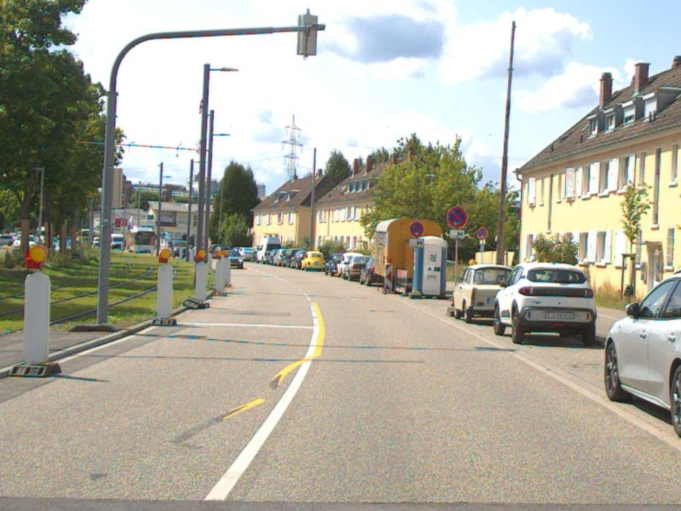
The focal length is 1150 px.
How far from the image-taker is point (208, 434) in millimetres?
10133

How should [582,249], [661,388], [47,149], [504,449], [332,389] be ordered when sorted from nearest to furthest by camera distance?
[504,449] → [661,388] → [332,389] → [582,249] → [47,149]

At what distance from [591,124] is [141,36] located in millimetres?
37228

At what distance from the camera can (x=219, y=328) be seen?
23.4m

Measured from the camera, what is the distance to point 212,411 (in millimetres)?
11504

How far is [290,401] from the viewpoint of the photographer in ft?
40.5

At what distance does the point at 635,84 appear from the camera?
56.1 meters

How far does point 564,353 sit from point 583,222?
34620 mm

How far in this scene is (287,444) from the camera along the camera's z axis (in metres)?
9.54

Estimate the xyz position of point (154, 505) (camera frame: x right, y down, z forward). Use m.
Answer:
(-1.15, 1.47, 7.24)

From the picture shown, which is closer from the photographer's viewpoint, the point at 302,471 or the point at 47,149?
the point at 302,471

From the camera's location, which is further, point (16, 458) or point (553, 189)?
point (553, 189)

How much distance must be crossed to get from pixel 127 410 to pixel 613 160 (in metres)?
39.4

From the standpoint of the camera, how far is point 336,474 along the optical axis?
27.3 feet

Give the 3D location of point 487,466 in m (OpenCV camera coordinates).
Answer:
(1.11, 1.52, 8.63)

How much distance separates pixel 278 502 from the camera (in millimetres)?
7347

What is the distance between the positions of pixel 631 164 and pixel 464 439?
3798 cm

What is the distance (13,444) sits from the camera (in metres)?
9.50

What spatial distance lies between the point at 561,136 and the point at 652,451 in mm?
54002

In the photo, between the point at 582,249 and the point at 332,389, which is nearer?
the point at 332,389

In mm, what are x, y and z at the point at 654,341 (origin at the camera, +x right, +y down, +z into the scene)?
(3120, 820, 11318)

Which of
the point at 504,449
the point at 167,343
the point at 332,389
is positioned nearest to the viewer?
the point at 504,449

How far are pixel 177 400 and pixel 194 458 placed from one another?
343 centimetres
